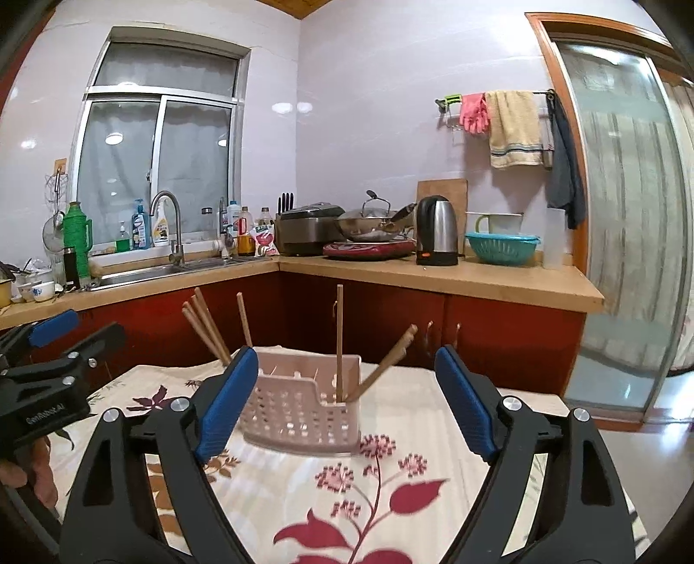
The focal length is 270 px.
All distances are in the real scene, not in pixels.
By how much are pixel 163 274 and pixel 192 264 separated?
0.275 m

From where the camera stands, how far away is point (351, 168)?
149.8 cm

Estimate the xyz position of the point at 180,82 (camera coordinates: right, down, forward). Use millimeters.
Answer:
(-1158, -1365, 1195)

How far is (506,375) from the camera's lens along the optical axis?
0.580 meters

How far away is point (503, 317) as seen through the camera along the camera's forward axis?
22.53 inches

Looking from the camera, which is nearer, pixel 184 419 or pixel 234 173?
pixel 184 419

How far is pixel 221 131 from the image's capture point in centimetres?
151.0

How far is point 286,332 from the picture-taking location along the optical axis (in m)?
1.180

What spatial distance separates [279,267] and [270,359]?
77.6 centimetres

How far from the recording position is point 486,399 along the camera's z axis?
77 millimetres

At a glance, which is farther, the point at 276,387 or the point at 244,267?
the point at 244,267

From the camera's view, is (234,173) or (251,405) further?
(234,173)

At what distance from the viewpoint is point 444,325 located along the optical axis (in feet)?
2.239

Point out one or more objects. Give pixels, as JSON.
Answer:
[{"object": "glass door", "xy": [624, 216]}]

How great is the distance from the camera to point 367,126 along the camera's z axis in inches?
53.99

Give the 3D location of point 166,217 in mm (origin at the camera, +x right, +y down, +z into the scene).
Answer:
(-1013, -349, 1222)

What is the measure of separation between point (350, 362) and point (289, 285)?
0.798 metres

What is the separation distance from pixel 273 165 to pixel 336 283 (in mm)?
1186
